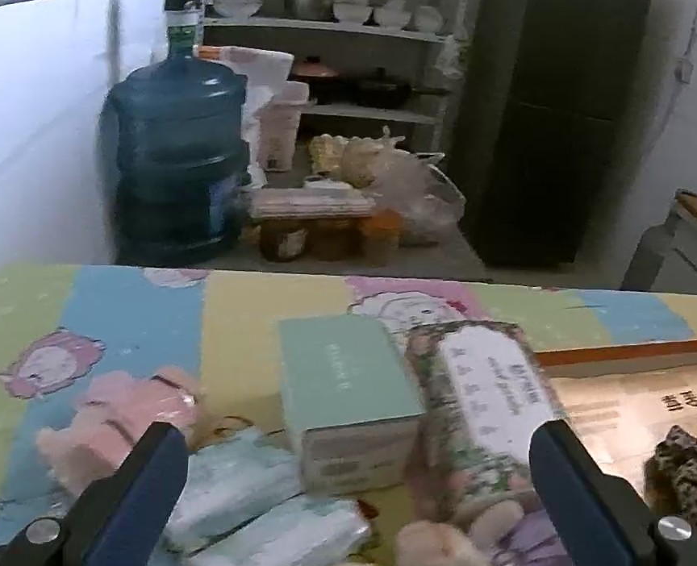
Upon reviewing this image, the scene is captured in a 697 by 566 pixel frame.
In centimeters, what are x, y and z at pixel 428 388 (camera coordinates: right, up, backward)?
(4.9, -6.4, -29.4)

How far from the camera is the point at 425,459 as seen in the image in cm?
28.8

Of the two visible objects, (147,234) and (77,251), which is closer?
(77,251)

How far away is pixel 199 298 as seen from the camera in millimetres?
414

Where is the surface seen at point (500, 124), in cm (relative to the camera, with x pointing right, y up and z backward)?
(58.3, 61.3, -178.1)

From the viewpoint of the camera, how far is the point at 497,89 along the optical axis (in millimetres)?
1787

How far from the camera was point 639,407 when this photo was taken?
0.349 metres

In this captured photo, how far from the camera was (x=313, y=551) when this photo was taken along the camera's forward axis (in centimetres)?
19.8

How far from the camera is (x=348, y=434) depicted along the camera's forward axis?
24.2 centimetres

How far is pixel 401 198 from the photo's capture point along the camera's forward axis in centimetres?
106.7

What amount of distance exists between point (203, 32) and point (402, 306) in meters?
1.740

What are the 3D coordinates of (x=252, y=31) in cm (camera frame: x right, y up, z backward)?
(-39.5, 101.9, -180.3)

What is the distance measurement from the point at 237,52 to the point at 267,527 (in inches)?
45.60

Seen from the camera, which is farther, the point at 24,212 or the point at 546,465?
the point at 24,212

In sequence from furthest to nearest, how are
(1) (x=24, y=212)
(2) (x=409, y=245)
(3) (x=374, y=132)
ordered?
(3) (x=374, y=132)
(2) (x=409, y=245)
(1) (x=24, y=212)

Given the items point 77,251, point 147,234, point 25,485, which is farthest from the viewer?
point 147,234

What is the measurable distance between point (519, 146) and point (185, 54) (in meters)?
1.408

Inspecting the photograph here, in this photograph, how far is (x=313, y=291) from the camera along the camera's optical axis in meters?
0.445

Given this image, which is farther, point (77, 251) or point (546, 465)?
point (77, 251)

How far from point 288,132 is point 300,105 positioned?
8.8 centimetres

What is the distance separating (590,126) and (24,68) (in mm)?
1960

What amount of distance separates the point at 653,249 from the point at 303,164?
3.797 feet

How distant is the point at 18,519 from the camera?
0.716 ft
